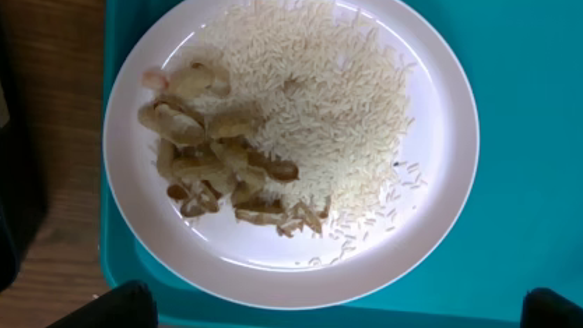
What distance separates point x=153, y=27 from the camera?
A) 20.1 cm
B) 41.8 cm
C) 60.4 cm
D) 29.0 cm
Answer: A)
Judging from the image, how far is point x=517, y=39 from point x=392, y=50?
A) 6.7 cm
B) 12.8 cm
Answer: A)
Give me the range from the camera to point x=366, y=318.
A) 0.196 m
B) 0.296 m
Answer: B)
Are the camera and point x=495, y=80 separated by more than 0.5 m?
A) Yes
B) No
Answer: B)
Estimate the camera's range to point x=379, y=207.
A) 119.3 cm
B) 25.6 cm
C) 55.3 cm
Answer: B)
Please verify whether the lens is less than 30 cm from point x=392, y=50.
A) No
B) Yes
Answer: B)
